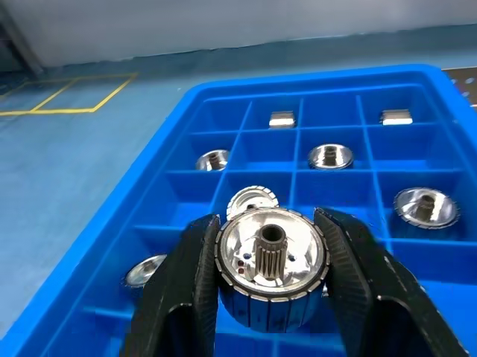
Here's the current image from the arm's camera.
Width across the metal roller, please. Report lengths in millimetres.
31 millimeters.
Give the depth of the metal roller relative to the camera. Report lengths in millimetres.
81 millimeters.
